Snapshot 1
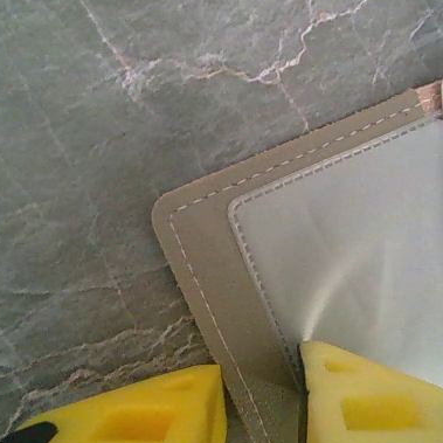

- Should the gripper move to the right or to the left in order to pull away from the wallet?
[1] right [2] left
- [2]
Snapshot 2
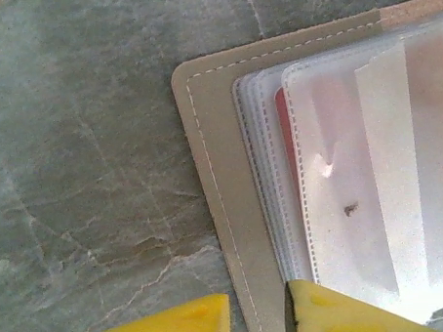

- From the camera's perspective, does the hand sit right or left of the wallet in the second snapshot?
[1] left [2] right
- [1]
